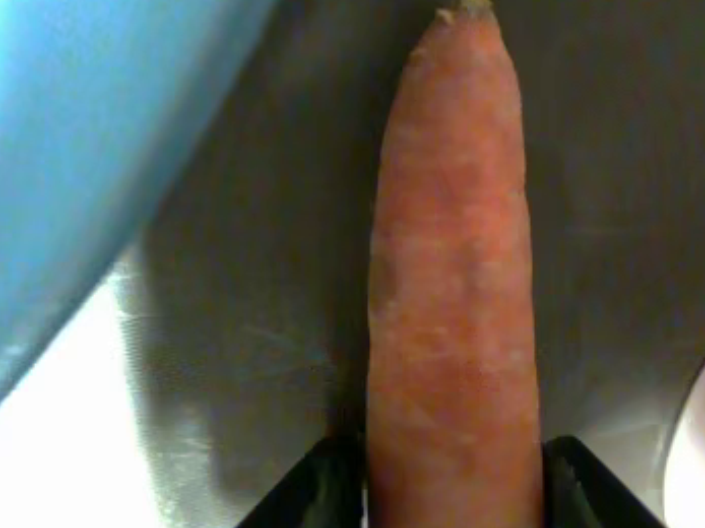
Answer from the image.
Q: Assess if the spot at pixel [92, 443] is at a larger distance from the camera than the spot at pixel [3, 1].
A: yes
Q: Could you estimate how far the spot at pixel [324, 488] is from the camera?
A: approximately 0.082 m
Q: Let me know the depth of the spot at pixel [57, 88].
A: approximately 0.074 m
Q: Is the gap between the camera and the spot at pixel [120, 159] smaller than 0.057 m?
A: no
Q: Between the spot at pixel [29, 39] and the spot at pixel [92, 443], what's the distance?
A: approximately 0.052 m
